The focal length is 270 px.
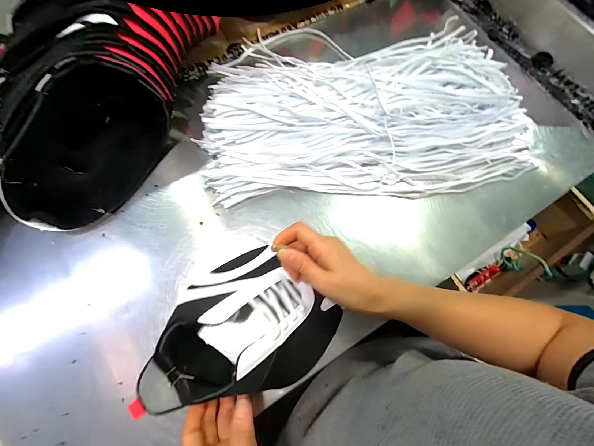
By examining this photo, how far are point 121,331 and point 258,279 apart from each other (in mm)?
195

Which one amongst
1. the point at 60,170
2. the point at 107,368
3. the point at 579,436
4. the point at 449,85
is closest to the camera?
the point at 579,436

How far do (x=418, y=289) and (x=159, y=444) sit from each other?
14.59 inches

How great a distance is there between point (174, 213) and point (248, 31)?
1.188ft

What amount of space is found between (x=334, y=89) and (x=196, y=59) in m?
0.249

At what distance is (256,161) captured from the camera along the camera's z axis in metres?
0.403

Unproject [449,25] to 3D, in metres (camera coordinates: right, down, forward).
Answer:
(0.306, -0.396, 0.549)

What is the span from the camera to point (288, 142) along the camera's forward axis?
41.2cm

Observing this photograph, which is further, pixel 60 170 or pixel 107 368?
pixel 60 170

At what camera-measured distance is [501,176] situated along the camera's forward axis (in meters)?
0.429

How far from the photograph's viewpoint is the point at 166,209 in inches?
15.94

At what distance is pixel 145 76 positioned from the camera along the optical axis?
13.84 inches

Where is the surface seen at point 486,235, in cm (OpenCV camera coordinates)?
(28.8, 1.9, 41.5)

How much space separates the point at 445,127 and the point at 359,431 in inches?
16.60

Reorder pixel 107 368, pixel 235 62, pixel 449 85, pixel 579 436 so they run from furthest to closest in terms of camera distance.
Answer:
pixel 235 62, pixel 449 85, pixel 107 368, pixel 579 436

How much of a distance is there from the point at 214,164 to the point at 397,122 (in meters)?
0.282

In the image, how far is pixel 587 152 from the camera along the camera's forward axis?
465 mm

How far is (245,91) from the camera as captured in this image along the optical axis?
42.6 cm

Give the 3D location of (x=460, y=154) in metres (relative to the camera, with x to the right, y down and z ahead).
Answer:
(0.258, -0.108, 0.432)

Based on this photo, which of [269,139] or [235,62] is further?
[235,62]

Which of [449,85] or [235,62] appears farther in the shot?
[235,62]

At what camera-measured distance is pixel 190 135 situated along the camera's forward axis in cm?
44.5

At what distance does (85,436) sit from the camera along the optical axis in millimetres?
316
